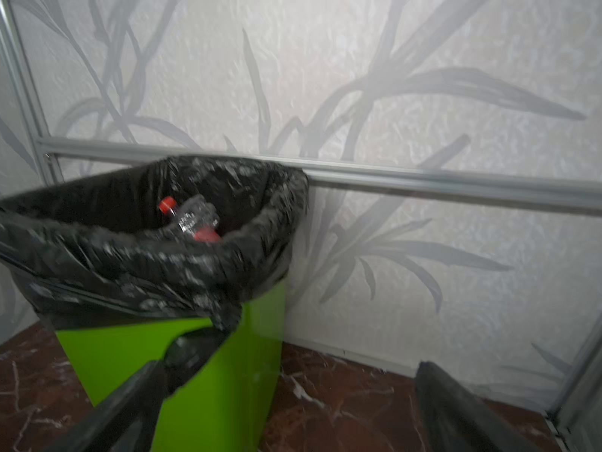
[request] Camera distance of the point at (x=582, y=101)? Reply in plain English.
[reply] That's 36.2 cm.
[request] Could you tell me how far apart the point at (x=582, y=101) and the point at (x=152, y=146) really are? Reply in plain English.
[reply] I get 72.8 cm.
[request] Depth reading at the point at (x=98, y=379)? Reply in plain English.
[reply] Approximately 30.2 cm.
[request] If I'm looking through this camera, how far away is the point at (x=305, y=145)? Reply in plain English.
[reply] Estimated at 47.3 cm.
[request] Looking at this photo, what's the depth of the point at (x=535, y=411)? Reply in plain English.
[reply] It's about 51.1 cm away.
